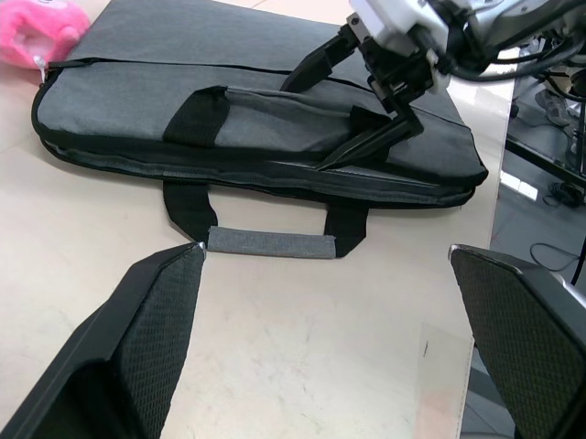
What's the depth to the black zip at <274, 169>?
27.2 centimetres

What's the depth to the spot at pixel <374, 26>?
21.0 centimetres

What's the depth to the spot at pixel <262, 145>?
27.1 centimetres

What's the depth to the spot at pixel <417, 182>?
28.8 centimetres

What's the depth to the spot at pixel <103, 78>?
29.2 centimetres

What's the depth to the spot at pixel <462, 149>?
32.2 centimetres

